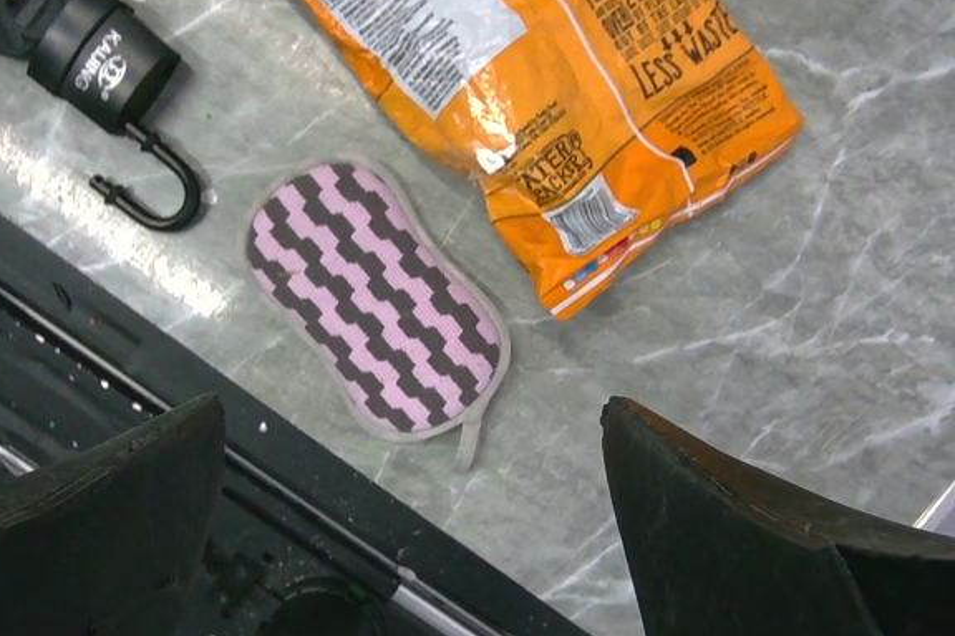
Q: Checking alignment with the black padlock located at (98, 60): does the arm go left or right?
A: left
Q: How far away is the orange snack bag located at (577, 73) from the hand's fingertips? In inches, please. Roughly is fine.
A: around 9 in
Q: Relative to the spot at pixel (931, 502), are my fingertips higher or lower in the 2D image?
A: higher
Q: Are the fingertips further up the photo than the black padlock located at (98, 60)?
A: no
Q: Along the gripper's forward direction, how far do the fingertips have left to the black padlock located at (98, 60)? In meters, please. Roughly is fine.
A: around 0.21 m
